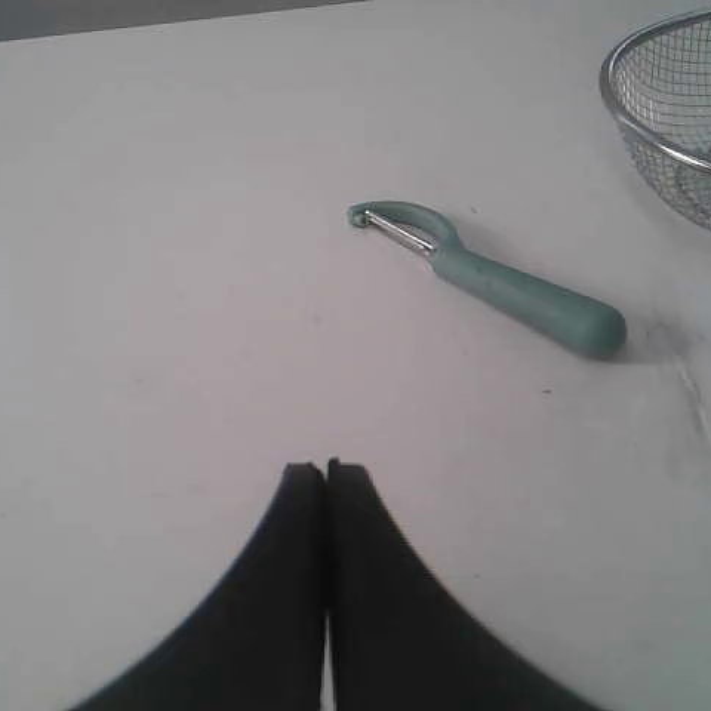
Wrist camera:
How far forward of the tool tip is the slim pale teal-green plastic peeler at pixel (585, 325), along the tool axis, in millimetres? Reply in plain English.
In the gripper's forward direction, the gap from the tips to the slim pale teal-green plastic peeler at pixel (585, 325) measures 178 millimetres.

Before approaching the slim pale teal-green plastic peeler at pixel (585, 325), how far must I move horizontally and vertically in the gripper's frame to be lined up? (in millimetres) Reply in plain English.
Aligning the claw with the slim pale teal-green plastic peeler at pixel (585, 325) in the tool frame takes 109 millimetres to the right and 34 millimetres down.

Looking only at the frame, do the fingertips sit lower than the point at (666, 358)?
Yes.

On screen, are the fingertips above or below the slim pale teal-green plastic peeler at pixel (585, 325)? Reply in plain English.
In the picture, the fingertips are below the slim pale teal-green plastic peeler at pixel (585, 325).

